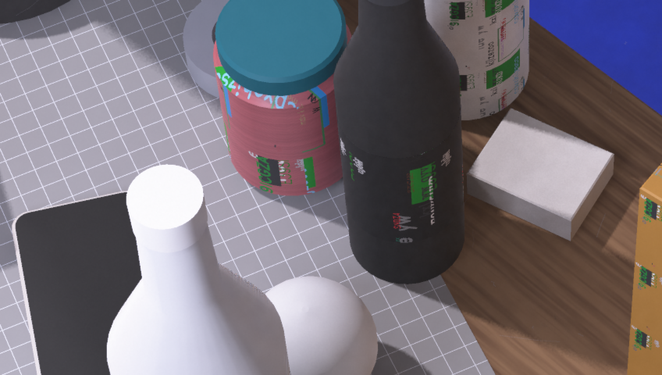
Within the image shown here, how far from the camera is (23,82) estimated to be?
4.660 ft

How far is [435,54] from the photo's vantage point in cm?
121.0

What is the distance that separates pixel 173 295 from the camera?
1043 mm

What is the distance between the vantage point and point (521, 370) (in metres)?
1.30

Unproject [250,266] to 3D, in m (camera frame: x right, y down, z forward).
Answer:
(-0.041, 0.041, 1.346)

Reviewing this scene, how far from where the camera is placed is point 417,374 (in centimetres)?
130.5

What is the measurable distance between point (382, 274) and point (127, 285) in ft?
0.43

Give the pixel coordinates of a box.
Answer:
(540,173)

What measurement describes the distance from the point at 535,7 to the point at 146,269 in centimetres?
151.1

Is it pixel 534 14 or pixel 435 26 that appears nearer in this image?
pixel 435 26

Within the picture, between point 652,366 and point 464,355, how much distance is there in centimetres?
14.1

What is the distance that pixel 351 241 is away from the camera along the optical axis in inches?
52.66

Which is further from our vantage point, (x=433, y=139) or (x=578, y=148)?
(x=578, y=148)

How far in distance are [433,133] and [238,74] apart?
115mm

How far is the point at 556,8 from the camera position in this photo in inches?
98.75

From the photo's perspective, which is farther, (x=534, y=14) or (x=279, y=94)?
(x=534, y=14)

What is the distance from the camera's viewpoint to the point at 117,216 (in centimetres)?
135.8

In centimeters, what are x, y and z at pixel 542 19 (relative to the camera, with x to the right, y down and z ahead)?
(20.3, -16.1, 250.1)
